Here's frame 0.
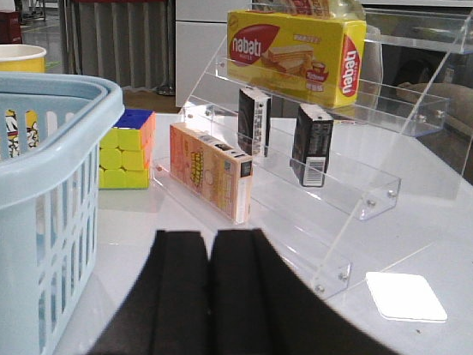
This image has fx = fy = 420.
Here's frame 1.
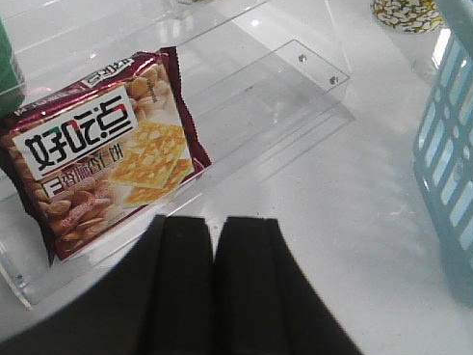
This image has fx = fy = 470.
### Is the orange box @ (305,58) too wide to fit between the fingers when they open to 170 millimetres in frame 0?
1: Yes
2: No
2

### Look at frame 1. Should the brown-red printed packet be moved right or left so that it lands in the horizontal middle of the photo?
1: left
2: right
2

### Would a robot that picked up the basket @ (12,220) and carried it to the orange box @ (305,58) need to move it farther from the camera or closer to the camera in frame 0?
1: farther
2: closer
1

